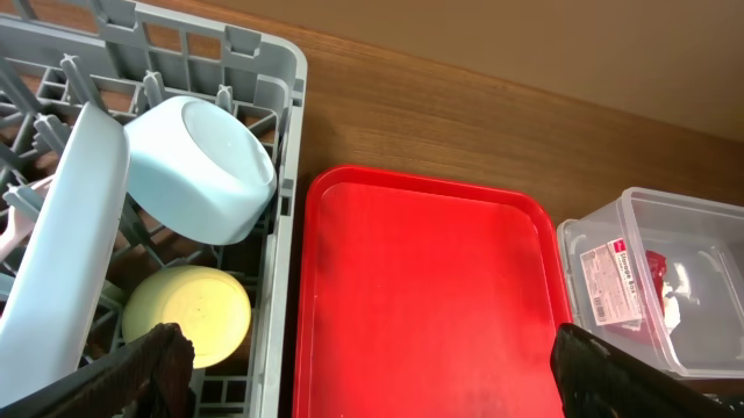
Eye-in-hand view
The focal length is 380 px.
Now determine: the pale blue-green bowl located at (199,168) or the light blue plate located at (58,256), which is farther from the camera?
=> the pale blue-green bowl
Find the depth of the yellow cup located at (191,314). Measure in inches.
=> 8.4 in
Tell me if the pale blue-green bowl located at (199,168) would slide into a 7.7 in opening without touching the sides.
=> yes
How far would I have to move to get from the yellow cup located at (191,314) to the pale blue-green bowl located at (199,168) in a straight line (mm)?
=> 89 mm
